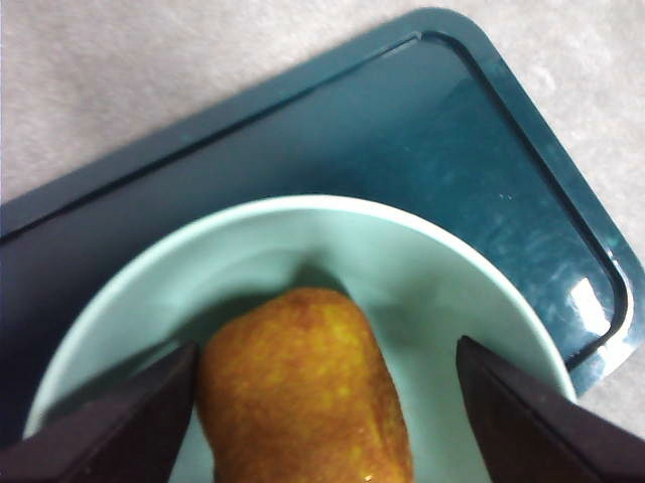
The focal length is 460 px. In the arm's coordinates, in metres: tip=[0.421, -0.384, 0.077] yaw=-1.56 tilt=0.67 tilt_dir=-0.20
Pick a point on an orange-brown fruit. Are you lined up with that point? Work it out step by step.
Orange-brown fruit: at (302, 387)
Going straight down, the gripper lands at: (333, 351)
Gap right in the image ≈ -0.010 m
Gap up in the image ≈ -0.009 m
Image right, in the arm's axes = (cos(yaw), sin(yaw)) = (cos(-1.56), sin(-1.56)) = (0.011, -1.000)
Image up, in the arm's axes = (-sin(yaw), cos(yaw)) = (1.000, 0.011)
Move = gap right × image right + gap up × image up = -0.010 × (0.011, -1.000) + (-0.009) × (1.000, 0.011) = (-0.009, 0.010) m
Target = tip + move = (0.421, -0.384) + (-0.009, 0.010) = (0.412, -0.374) m
Distance to move = √((-0.009)² + 0.010²) = 0.013 m
Lined up (within 0.02 m)? 0.013 < 0.02, so yes
